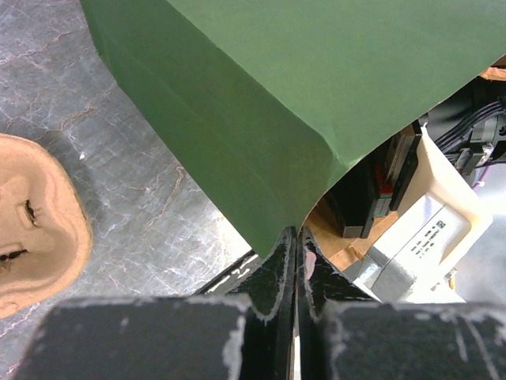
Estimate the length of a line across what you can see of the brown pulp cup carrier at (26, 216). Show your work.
True span ~ 10.2 cm
Opposite edges: (26, 140), (26, 306)
Span in the image = 306 - 140 = 166 px
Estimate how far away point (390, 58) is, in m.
0.131
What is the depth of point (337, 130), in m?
0.114
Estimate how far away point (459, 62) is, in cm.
13.1
